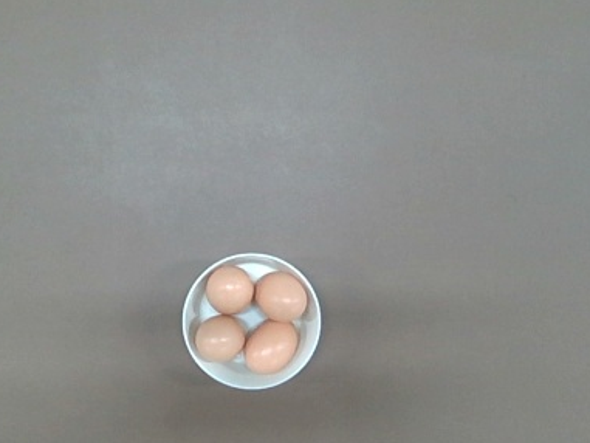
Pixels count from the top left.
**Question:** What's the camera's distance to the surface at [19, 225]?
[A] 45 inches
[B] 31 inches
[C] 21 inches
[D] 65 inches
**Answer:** [C] 21 inches

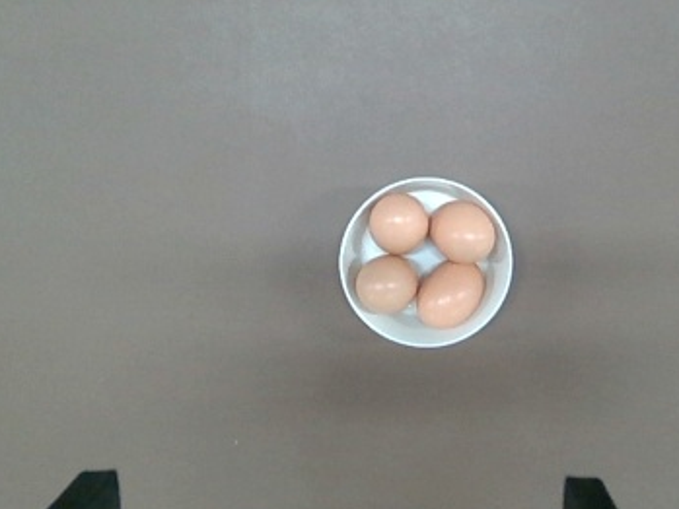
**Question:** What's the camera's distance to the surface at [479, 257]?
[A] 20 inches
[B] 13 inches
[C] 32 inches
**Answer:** [A] 20 inches

